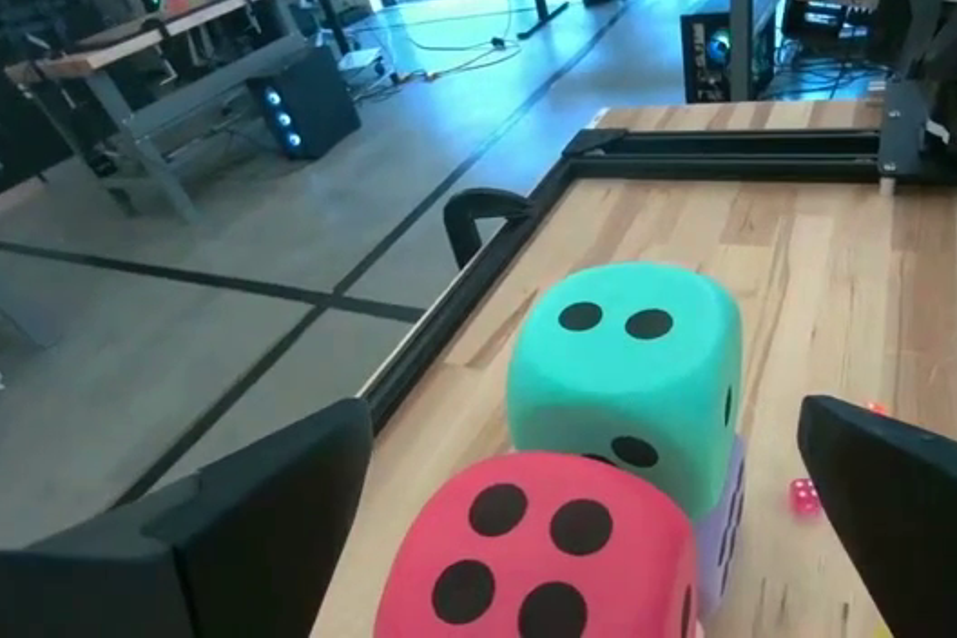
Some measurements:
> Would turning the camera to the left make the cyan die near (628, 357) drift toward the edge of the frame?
yes
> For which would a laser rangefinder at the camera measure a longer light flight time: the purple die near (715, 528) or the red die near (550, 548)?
the purple die
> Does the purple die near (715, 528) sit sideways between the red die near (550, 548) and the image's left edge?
no
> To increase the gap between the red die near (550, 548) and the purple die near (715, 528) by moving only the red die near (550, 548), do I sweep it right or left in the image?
left
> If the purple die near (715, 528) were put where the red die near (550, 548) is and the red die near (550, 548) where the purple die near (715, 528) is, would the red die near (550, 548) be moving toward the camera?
no
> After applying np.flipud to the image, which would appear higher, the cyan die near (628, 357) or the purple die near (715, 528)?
the purple die
